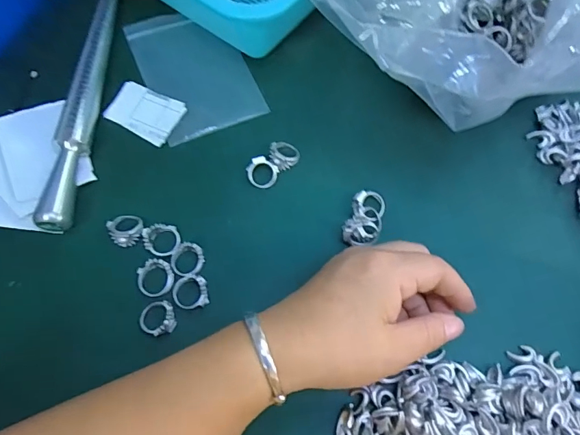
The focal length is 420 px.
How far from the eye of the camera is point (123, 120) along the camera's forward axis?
32.8 centimetres

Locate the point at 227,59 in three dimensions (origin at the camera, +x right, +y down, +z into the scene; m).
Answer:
(-0.051, -0.128, 0.350)

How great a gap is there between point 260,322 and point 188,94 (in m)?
0.201

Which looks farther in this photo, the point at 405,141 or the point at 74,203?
the point at 405,141

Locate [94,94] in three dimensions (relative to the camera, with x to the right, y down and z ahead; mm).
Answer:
(-142, -90, 321)

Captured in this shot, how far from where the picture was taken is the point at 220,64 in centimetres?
34.9

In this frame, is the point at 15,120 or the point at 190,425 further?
the point at 15,120

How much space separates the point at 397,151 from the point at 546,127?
0.118 meters

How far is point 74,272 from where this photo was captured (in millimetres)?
289

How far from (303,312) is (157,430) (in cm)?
8.6

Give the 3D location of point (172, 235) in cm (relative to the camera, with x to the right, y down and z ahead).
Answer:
(-7.9, 1.2, 29.1)

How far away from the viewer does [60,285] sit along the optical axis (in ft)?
0.941

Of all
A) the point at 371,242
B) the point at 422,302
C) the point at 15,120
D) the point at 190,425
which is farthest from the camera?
the point at 15,120

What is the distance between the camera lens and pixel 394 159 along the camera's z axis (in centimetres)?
32.8

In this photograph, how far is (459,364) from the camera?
0.841 feet

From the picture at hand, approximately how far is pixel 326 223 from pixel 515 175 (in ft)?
0.494

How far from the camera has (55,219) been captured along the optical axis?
0.912 ft

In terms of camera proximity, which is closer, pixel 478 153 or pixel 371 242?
pixel 371 242

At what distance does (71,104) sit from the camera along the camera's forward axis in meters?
0.308

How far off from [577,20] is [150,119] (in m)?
0.313

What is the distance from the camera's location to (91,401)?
0.216 meters

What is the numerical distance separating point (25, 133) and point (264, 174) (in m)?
0.173

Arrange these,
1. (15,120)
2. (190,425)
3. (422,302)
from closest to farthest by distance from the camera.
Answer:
(190,425), (422,302), (15,120)
